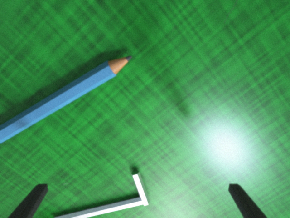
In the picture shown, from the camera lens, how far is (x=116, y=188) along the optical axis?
144 mm

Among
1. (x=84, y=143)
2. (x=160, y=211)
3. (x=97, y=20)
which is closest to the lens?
(x=97, y=20)

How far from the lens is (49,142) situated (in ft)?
0.427

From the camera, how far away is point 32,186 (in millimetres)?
142

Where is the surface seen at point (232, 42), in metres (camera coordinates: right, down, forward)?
(0.044, -0.034, 0.111)

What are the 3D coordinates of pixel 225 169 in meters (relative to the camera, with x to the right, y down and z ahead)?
(0.052, 0.039, 0.140)

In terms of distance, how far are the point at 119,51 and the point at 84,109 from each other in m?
0.038

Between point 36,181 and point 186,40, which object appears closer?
point 186,40

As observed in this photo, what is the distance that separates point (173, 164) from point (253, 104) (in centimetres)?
5.9

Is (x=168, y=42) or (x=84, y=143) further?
(x=84, y=143)

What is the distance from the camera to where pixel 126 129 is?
128 millimetres

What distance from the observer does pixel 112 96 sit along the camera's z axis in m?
0.120

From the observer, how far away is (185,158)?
0.447 ft

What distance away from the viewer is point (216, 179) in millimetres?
143

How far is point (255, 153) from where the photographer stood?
0.447 ft

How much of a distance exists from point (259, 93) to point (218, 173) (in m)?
0.056

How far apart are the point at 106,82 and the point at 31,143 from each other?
5.9 centimetres
